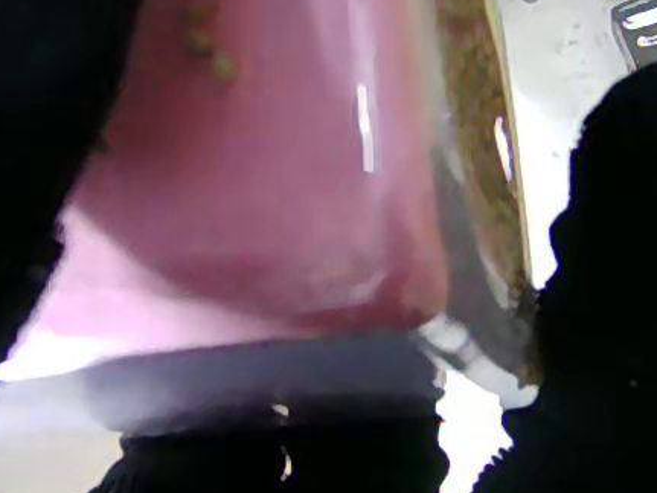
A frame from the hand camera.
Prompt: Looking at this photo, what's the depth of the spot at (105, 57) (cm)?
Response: 6.1 centimeters or so.

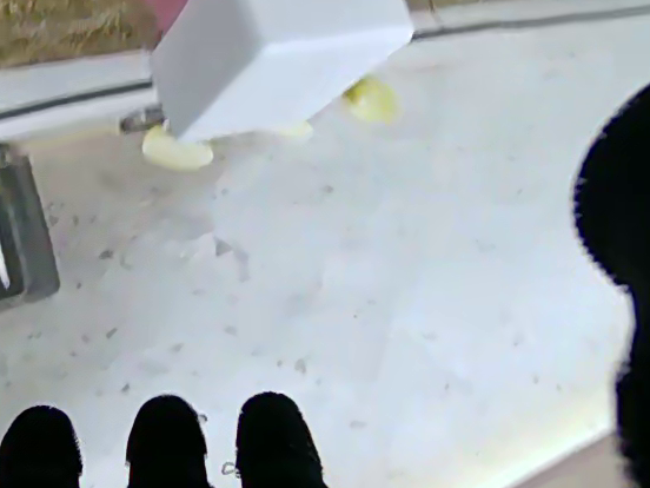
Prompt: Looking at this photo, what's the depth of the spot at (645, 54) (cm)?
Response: 67.2 centimeters or so.

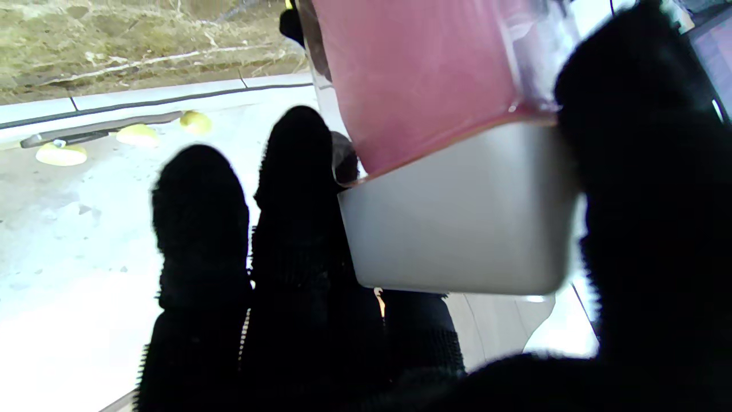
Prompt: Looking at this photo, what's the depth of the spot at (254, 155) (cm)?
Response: 48.7 centimeters or so.

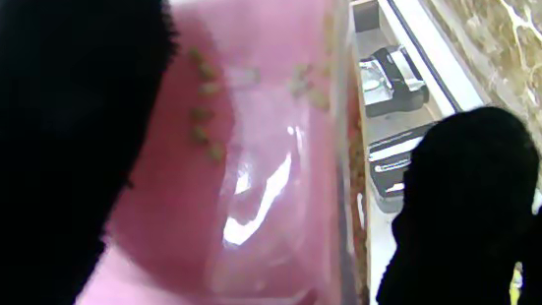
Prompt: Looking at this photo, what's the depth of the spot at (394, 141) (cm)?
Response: 62.6 centimeters or so.

